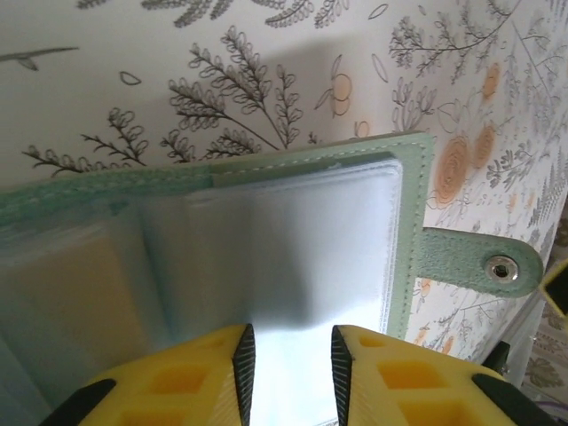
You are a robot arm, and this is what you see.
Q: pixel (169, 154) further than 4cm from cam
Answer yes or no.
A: yes
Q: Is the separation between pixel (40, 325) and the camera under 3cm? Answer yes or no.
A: no
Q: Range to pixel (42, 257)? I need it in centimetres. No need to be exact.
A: It's 6cm away.
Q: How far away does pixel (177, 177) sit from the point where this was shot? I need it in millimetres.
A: Roughly 73mm.
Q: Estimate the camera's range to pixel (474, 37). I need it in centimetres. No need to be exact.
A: Close to 17cm.
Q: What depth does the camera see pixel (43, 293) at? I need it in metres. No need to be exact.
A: It's 0.06m away.
